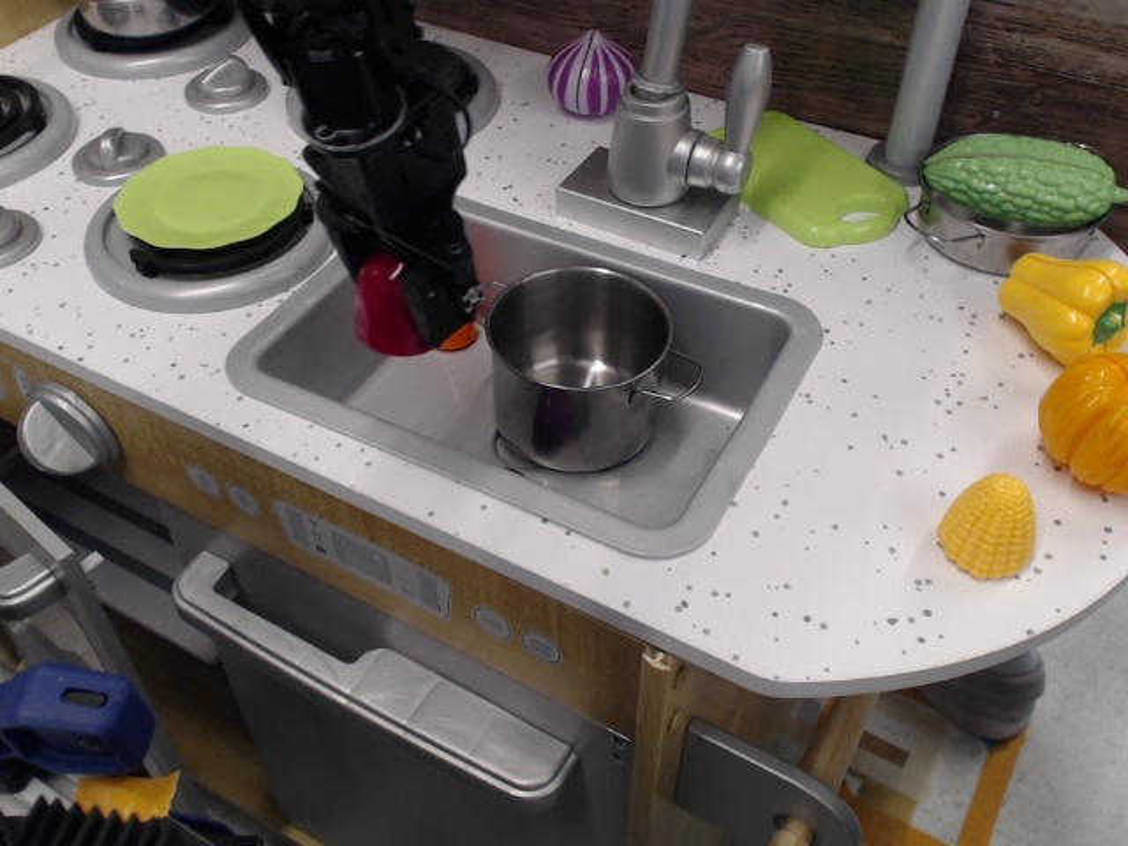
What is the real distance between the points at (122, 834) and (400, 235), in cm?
24.7
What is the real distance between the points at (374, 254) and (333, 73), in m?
0.129
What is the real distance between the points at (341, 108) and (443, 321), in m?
0.114
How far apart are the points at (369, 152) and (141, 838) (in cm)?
24.3
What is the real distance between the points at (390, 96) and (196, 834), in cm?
26.3
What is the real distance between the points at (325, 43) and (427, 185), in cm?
7.6
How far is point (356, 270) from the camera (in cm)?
49.0
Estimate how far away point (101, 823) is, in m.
0.259
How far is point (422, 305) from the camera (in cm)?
44.6
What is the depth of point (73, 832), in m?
0.258
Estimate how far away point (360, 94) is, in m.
0.379
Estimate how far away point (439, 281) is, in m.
0.438
